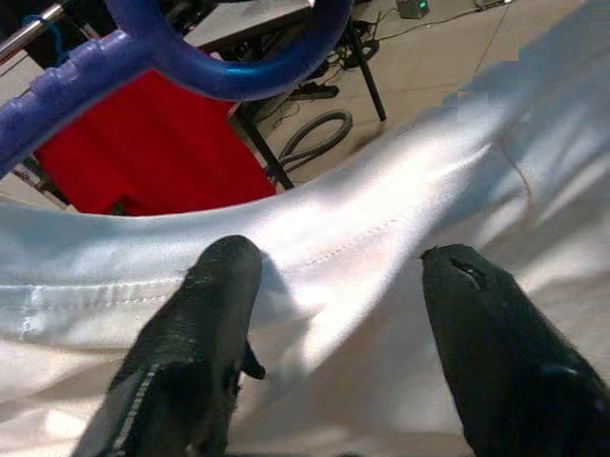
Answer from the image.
more distant: the surface at column 267, row 278 or the surface at column 183, row 56 - the surface at column 267, row 278
point-to-point distance the surface at column 282, row 307–the surface at column 518, row 232 - 8.9 centimeters
viewer distance to the surface at column 451, row 298 - 8.4 centimeters
the surface at column 282, row 307 depth - 10.7 centimeters
